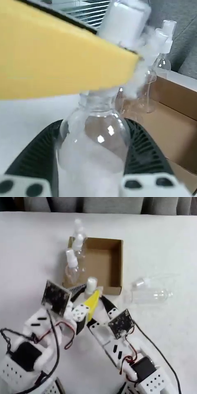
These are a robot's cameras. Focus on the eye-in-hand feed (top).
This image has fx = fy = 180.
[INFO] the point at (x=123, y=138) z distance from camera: 4 in.
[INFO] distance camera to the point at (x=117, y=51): 3 in.
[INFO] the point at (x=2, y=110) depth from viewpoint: 12 in.
